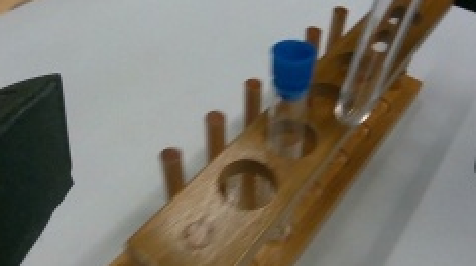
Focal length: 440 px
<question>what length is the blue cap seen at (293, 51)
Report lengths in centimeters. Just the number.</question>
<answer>2.1</answer>
